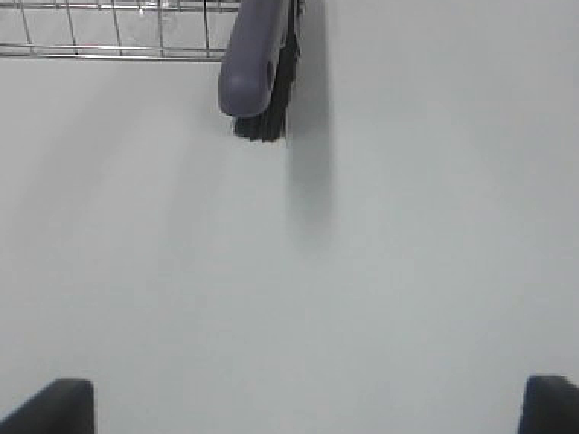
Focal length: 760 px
The spot at pixel 183,116 — depth? Answer: From the viewpoint of this photo, the spot at pixel 183,116 is 0.588 m away.
Work out which of the spot at pixel 303,29 and the spot at pixel 563,245 is closer to the camera. Answer: Of the spot at pixel 303,29 and the spot at pixel 563,245, the lower depth value goes to the spot at pixel 563,245.
Tell me if the spot at pixel 375,67 is beyond 1.1 m from the camera. Write 1 for yes and 0 for no. Answer: 0
Find out if the spot at pixel 389,334 is farther than 0.68 m from the camera
Write 1 for yes and 0 for no. Answer: 0
Distance between the spot at pixel 159,351 and the spot at pixel 450,294 please Answer: distance from the spot at pixel 159,351 to the spot at pixel 450,294 is roughly 0.174 m
camera to the spot at pixel 159,351 distance pls Answer: The spot at pixel 159,351 has a depth from the camera of 0.426 m.
